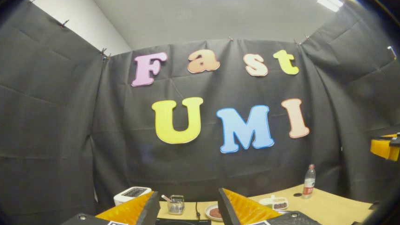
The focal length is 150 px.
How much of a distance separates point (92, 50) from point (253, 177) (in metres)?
1.803

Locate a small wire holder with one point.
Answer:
(176, 203)

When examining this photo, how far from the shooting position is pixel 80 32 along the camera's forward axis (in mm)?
1099

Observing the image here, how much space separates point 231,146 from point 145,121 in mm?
608

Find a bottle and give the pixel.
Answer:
[308, 182]

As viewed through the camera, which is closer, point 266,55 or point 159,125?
point 159,125

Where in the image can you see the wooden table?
(329, 213)

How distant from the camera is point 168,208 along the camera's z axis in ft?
2.077

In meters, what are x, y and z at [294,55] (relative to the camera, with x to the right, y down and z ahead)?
(0.955, -0.661, 1.170)

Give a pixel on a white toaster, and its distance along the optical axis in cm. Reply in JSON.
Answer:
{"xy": [131, 193], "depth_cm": 57.6}

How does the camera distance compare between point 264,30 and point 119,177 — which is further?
point 264,30

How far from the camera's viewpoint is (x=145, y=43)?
2.446 meters

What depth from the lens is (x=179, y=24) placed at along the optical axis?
2102 millimetres

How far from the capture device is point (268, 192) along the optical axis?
0.813m

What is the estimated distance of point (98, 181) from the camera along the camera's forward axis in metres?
0.799

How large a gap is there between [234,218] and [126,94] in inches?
45.64

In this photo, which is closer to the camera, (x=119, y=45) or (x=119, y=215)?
(x=119, y=215)

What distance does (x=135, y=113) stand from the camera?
99.1 cm

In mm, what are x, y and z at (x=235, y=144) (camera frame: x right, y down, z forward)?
(231, 231, 930)

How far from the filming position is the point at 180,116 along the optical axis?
0.989 m

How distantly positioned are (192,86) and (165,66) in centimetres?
30.8
